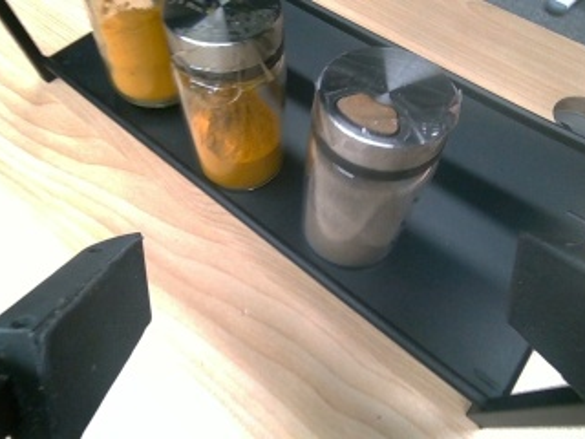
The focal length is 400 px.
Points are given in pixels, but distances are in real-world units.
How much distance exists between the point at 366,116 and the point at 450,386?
15.7 centimetres

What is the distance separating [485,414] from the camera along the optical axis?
0.648ft

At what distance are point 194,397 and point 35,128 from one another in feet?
0.801

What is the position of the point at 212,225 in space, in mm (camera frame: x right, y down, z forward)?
(-55, 4, 272)

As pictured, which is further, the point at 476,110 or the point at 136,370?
the point at 476,110

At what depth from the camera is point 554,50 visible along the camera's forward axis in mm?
365

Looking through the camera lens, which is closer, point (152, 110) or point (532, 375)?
point (532, 375)

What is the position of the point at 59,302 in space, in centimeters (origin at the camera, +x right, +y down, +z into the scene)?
(-3.8, 1.3, 6.4)

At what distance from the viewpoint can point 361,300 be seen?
239mm

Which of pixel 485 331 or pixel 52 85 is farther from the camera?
pixel 52 85

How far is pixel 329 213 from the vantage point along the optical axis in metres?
0.214

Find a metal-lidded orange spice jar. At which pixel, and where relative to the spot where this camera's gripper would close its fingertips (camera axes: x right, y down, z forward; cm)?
(231, 101), offset (-4.0, -6.9, 9.7)

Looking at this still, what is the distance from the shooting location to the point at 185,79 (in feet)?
0.672

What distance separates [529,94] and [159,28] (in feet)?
0.979

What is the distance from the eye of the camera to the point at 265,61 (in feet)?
0.651

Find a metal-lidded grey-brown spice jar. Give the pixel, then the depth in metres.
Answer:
[373, 160], 0.169 metres

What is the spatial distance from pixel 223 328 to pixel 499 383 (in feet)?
0.518

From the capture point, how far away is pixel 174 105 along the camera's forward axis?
30.7cm

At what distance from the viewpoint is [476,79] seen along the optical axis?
0.344m
